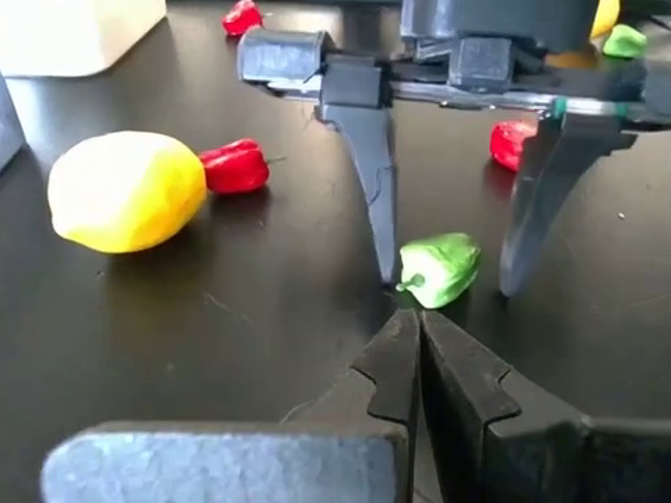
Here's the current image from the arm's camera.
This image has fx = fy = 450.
Query: how far away is the spot at pixel (298, 133) from the camera in this shot
Result: About 300 mm.
Query: how far away is the spot at pixel (48, 391) from the camera in this shot
Result: About 163 mm.
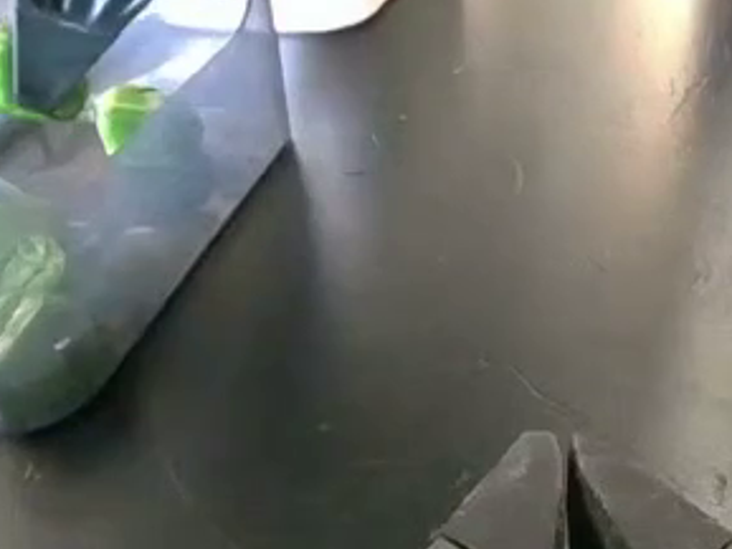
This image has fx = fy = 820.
Query: how far away is the spot at pixel (211, 221) from the camera in this shot
Result: About 296 mm.
Query: how far away is the spot at pixel (310, 254) from the camera in this shot
Result: About 283 mm.
